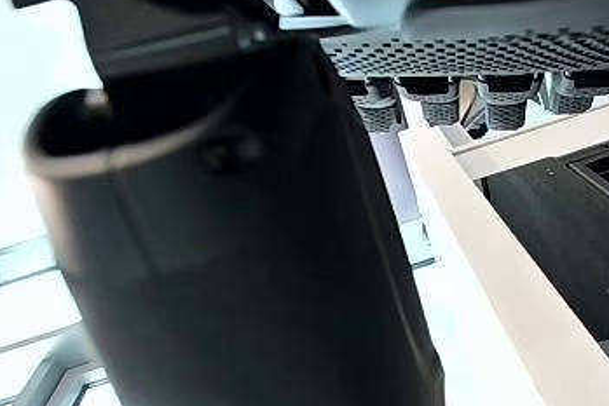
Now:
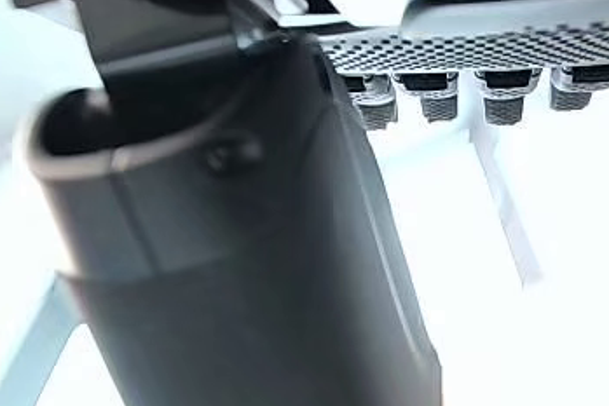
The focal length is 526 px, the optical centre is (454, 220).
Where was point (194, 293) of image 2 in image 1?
on the gripper
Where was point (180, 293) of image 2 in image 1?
on the gripper
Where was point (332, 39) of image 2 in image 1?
on the gripper
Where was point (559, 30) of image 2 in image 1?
on the gripper
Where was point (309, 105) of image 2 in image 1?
on the gripper
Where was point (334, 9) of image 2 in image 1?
on the gripper
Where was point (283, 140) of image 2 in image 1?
on the gripper
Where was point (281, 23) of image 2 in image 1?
on the gripper
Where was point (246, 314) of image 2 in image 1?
on the gripper
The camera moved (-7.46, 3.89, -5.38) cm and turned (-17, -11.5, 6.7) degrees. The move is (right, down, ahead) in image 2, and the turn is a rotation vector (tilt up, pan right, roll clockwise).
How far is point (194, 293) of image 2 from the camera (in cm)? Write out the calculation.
Match in image 1: it moves with the camera, so can't triangulate
Depth ≈ 5.3 cm
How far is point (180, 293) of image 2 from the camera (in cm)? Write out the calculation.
Match in image 1: it moves with the camera, so can't triangulate
Depth ≈ 5.2 cm
